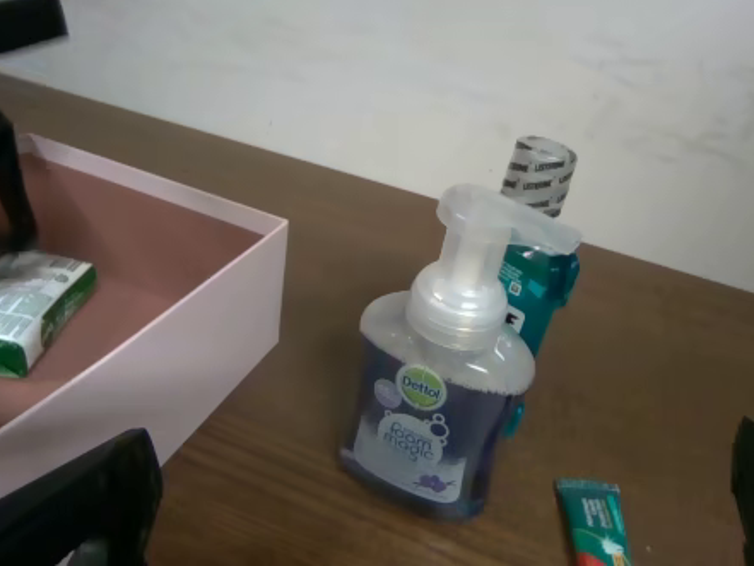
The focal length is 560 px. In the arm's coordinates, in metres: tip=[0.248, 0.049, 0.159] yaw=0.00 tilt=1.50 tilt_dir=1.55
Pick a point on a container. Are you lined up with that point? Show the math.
Container: pixel (139, 377)
Spot straight below the gripper: below the image
Error right in the image ≈ -0.100 m
Error up in the image ≈ 0.110 m
Image right, in the arm's axes = (cos(yaw), sin(yaw)) = (cos(0.00), sin(0.00)) = (1.000, 0.000)
Image up, in the arm's axes = (-sin(yaw), cos(yaw)) = (0.000, 1.000)
Move = error right × image right + error up × image up = -0.100 × (1.000, 0.000) + 0.110 × (0.000, 1.000) = (-0.100, 0.110) m
New position = tip + move = (0.248, 0.049) + (-0.100, 0.110) = (0.148, 0.159) m
Distance to move = √((-0.100)² + 0.110²) = 0.149 m
Lined up (within 0.02 m)? 0.149 ≥ 0.02, so no
